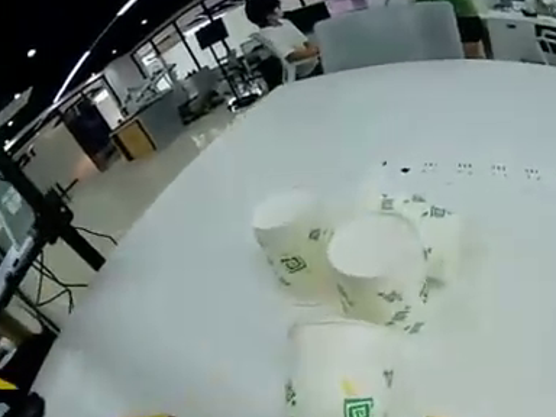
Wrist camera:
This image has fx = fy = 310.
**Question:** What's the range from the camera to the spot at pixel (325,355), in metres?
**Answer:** 0.140 metres.

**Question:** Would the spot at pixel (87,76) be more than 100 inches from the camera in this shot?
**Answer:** Yes.

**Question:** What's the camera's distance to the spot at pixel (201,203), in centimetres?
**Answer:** 50.2 centimetres.

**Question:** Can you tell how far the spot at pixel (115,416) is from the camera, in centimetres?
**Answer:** 23.0 centimetres.

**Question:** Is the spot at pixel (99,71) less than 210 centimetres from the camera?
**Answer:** No.

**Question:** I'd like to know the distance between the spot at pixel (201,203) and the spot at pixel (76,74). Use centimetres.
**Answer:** 595.7 centimetres.

